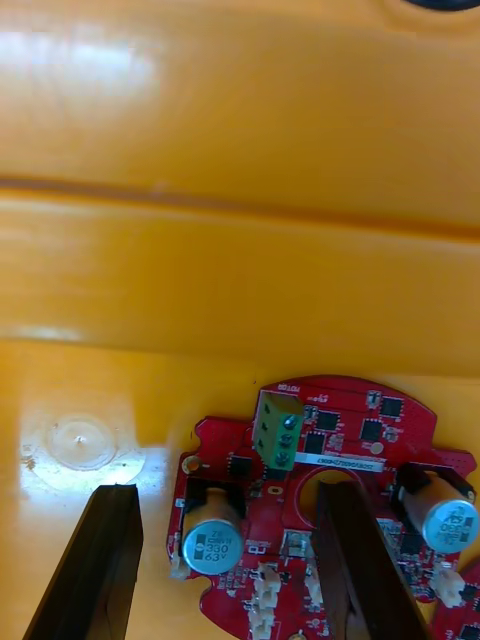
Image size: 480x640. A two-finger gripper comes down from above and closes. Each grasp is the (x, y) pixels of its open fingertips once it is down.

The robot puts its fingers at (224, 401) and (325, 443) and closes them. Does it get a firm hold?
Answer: Yes

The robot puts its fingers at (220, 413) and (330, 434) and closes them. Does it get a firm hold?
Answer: Yes

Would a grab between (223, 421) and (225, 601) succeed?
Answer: Yes

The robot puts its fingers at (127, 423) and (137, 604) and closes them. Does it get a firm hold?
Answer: No

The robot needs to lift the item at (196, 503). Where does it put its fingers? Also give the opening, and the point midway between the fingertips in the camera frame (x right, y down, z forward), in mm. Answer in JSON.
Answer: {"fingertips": [[147, 516], [282, 512]], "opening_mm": 39, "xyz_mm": [-4, 59, 112]}

